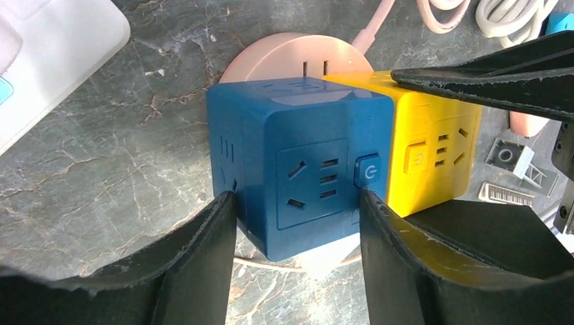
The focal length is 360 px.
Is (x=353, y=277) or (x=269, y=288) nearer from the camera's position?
(x=269, y=288)

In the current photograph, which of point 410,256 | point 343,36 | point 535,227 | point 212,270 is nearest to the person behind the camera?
point 410,256

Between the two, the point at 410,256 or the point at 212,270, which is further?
the point at 212,270

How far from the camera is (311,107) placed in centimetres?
12.1

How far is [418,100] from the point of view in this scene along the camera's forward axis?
0.145m

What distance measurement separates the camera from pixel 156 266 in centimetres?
7.8

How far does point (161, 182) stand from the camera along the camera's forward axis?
0.194 metres

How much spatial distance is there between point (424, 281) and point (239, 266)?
0.616 feet

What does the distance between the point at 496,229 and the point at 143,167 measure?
0.565 feet

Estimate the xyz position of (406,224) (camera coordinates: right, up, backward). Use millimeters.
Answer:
(35, -18, -104)

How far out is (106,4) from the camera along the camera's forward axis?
12.9cm

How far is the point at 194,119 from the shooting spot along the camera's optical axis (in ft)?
0.632

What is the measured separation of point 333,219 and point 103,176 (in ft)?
0.375

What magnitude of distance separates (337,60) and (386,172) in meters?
0.070

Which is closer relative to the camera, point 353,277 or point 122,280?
point 122,280

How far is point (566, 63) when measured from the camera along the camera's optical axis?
0.427 ft

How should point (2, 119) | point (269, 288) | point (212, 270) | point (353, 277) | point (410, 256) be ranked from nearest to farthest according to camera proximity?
point (410, 256), point (212, 270), point (2, 119), point (269, 288), point (353, 277)

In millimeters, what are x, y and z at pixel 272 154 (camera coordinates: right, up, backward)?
(-4, 3, -118)

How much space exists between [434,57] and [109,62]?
9.20 inches

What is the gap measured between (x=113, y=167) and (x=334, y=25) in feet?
0.491

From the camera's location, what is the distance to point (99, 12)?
12.9cm

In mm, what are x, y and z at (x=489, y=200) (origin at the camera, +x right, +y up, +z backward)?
(227, -42, -394)

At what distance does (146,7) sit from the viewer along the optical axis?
6.44 inches
